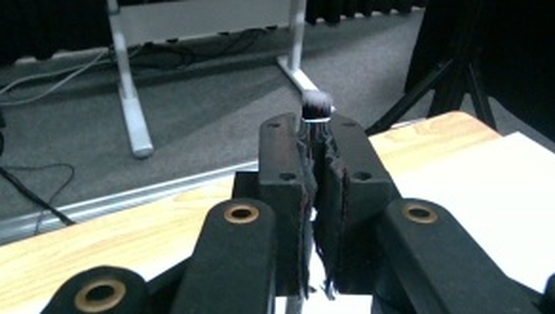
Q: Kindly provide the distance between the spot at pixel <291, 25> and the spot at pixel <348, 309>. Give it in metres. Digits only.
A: 1.54
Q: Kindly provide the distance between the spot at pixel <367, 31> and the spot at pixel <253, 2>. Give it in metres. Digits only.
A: 0.96
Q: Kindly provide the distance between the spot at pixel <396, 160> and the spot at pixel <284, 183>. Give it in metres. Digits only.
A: 0.51
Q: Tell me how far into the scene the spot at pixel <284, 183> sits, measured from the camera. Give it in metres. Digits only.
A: 0.08
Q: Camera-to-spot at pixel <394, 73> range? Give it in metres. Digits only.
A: 2.00
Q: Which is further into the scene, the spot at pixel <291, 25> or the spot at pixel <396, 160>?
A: spot at pixel <291, 25>
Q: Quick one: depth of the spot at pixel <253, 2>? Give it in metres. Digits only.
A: 1.63
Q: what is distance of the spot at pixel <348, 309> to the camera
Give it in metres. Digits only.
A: 0.38
